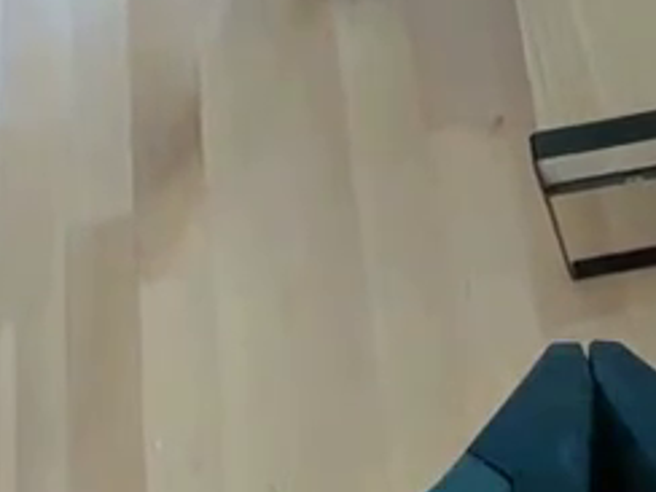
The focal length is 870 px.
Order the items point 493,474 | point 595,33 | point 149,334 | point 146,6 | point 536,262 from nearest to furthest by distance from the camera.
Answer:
1. point 493,474
2. point 595,33
3. point 536,262
4. point 149,334
5. point 146,6

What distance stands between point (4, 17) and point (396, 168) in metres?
0.314

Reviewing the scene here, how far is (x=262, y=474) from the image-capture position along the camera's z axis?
1.632 ft

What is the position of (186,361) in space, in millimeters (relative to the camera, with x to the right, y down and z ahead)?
(-78, 67, 532)

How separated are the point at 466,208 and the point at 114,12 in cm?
28.9

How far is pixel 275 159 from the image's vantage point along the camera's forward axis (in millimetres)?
550

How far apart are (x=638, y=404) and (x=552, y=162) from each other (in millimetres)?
235

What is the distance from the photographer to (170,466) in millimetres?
517

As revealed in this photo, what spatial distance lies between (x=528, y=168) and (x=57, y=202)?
0.987 feet

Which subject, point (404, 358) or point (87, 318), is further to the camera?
point (87, 318)

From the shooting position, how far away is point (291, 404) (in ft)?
1.651

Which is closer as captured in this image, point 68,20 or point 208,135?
point 208,135

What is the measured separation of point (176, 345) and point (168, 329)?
0.011 meters

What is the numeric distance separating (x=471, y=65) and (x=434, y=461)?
0.235m

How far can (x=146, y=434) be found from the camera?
528mm

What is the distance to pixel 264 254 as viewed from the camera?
535mm

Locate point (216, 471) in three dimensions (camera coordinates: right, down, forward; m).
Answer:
(-0.059, 0.126, 0.507)

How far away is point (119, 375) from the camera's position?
1.786 ft

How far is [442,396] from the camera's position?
475 millimetres

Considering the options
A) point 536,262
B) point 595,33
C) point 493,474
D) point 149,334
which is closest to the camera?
point 493,474

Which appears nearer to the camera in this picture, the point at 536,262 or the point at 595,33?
the point at 595,33

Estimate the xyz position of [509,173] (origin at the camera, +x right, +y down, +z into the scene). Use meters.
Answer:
(0.106, -0.042, 0.497)

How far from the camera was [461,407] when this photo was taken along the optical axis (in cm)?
47.0
